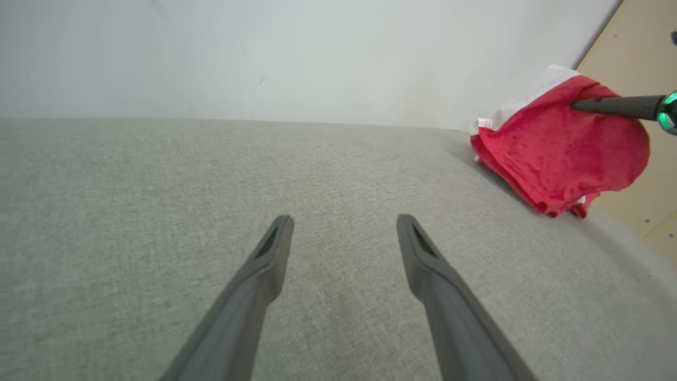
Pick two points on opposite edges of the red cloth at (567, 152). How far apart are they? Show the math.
Physical size: about 13.0 cm
Endpoints: (532, 102), (598, 195)
Size in pixels = sqrt((598 - 532)^2 + (195 - 102)^2) = 114 px
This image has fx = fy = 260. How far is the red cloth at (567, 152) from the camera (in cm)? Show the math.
Depth = focal length * physical size / size in pixels = 260 * 13.0 / 114 = 29.6 cm
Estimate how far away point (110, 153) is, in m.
0.174
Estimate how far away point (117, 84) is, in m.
0.362
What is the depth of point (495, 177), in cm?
34.7
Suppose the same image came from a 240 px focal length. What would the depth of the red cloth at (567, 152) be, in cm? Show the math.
Depth = focal length * physical size / size in pixels = 240 * 13.0 / 114 = 27.4 cm
